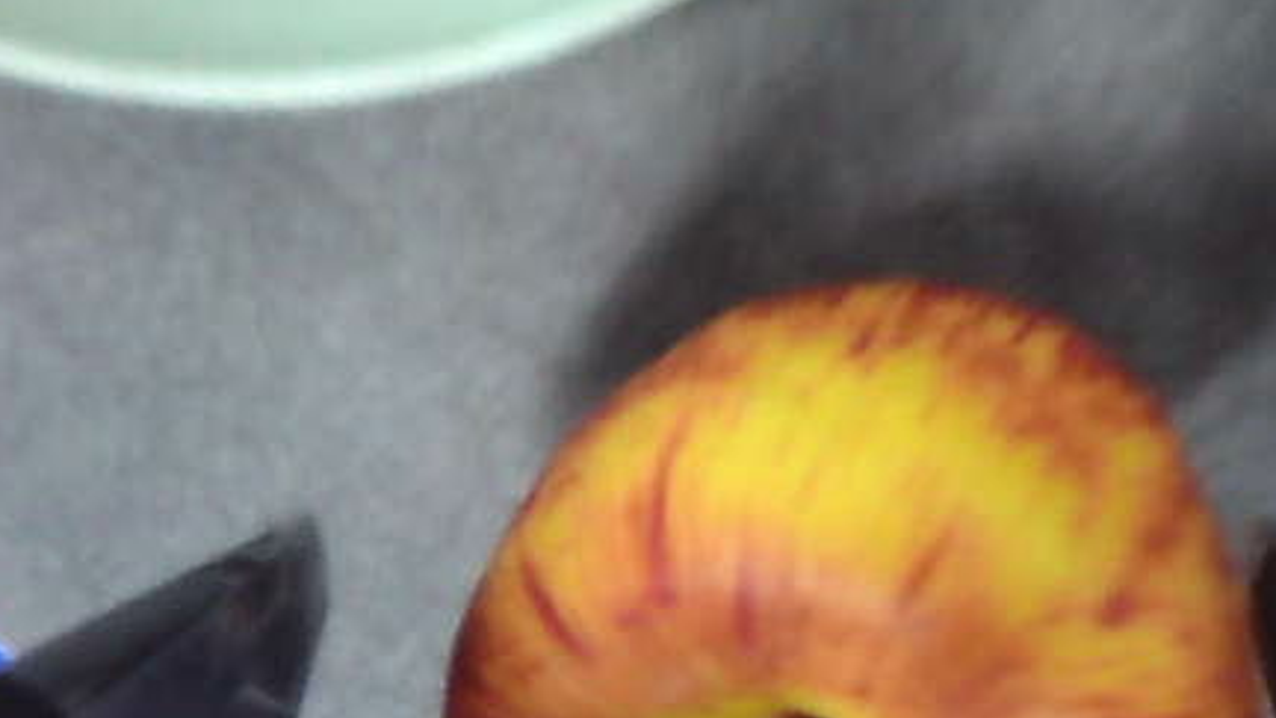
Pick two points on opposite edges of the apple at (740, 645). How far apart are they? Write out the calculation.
Actual span ~ 6.4 cm
Edges: (456, 645), (1250, 645)
Apparent span = 1250 - 456 = 794 px
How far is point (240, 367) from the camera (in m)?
0.169
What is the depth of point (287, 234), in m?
0.164
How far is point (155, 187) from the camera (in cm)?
16.6
